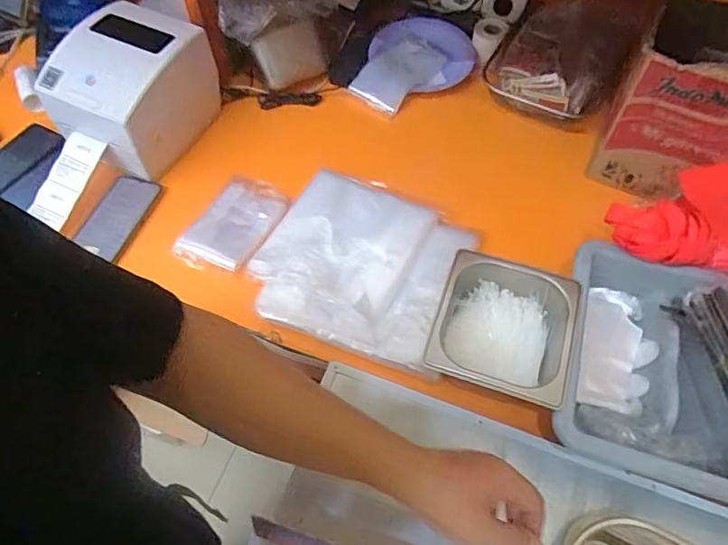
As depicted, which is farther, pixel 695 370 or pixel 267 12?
pixel 267 12

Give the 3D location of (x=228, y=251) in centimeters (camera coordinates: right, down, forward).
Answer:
(-19.6, -3.1, 76.6)

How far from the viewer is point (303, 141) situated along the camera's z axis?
0.968 meters

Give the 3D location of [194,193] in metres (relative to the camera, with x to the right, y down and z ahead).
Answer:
(-0.318, -0.148, 0.992)

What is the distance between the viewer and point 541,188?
35.08 inches

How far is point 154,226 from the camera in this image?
98.0 cm

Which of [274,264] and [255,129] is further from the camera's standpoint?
[255,129]

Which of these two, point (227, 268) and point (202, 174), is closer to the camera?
point (227, 268)

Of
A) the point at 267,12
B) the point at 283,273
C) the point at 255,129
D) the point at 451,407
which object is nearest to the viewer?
the point at 451,407

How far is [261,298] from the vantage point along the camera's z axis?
2.388ft

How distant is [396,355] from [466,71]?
22.35 inches

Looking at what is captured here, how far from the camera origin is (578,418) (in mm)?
638

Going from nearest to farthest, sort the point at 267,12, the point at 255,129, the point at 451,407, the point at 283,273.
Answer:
the point at 451,407, the point at 283,273, the point at 267,12, the point at 255,129

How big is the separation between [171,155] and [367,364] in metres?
0.575

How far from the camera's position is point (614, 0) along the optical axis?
83.9 centimetres

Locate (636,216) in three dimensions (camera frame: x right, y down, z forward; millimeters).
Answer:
(336, -70, 652)

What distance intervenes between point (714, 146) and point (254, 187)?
670mm

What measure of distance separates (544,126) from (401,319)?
0.441 m

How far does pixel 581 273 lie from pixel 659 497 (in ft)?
0.923

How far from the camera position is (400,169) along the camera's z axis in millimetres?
966

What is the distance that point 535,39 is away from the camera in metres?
0.955

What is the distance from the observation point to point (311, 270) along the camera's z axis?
723mm

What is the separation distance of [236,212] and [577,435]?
56.3cm
